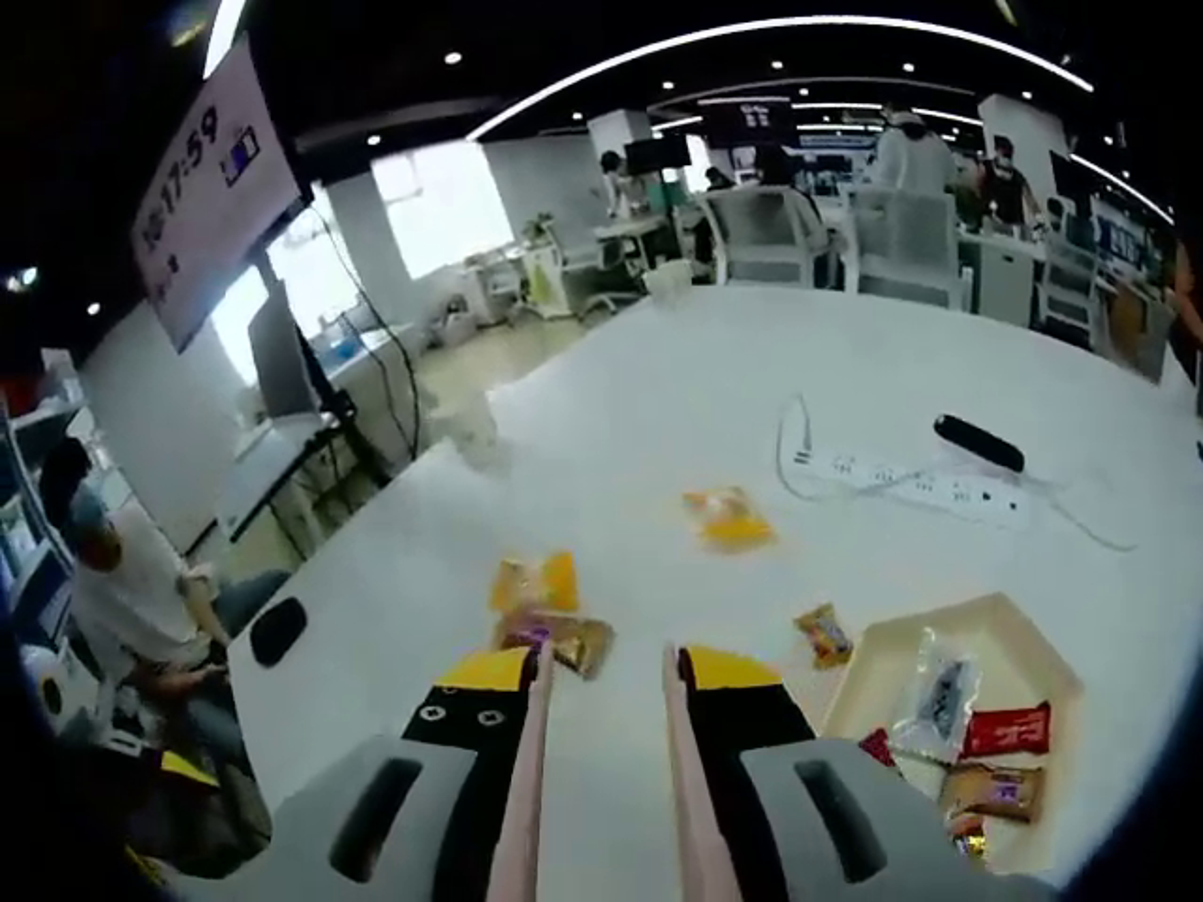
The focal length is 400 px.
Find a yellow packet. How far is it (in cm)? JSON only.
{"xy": [734, 525], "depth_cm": 29.5}
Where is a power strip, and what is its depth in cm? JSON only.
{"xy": [946, 497], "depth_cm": 26.2}
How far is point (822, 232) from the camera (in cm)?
133.3
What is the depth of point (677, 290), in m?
0.809
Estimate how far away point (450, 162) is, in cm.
376.7
